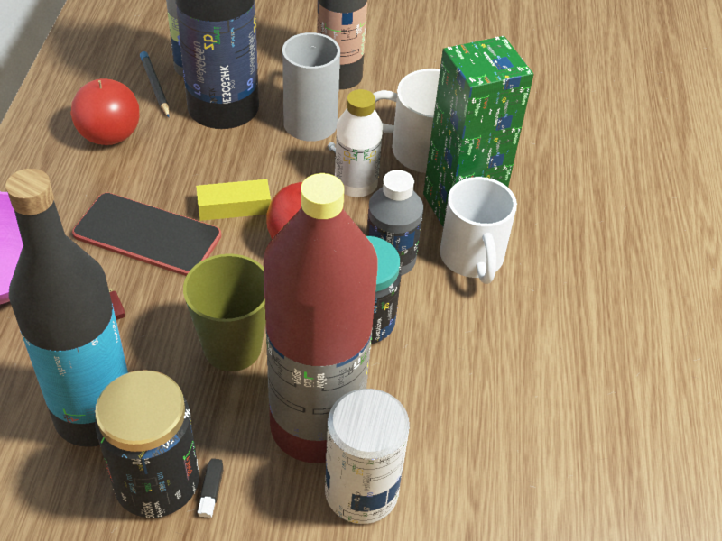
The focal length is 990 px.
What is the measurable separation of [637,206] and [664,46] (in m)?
0.321

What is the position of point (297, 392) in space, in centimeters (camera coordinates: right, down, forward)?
(-5.3, 10.2, 82.4)

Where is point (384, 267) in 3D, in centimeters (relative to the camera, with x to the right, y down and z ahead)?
(2.3, -0.3, 93.5)

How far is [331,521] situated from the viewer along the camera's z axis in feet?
2.856

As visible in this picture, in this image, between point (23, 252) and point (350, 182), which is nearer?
point (23, 252)

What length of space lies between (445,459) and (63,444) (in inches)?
13.83

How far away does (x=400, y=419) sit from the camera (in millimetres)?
799

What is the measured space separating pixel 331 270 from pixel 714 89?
0.783 meters

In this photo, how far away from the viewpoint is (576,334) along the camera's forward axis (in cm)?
101.9

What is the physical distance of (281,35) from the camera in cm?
132.1

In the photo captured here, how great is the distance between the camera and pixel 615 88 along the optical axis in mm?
1282

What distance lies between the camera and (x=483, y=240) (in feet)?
3.308

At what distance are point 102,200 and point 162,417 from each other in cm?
39.1

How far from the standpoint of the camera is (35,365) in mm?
826

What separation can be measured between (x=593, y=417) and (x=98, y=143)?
0.633 metres

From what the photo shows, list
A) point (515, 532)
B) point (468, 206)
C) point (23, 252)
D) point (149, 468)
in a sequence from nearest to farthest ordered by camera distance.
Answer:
point (23, 252), point (149, 468), point (515, 532), point (468, 206)

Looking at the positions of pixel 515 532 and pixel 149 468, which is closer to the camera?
pixel 149 468

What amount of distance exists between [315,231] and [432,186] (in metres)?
0.416

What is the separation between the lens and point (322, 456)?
0.899 meters

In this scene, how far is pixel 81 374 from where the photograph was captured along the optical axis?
822 millimetres

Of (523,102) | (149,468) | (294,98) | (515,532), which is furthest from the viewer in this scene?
(294,98)

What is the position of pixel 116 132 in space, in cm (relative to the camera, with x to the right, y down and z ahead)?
(-27.9, -15.8, 113.1)

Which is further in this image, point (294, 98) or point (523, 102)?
point (294, 98)
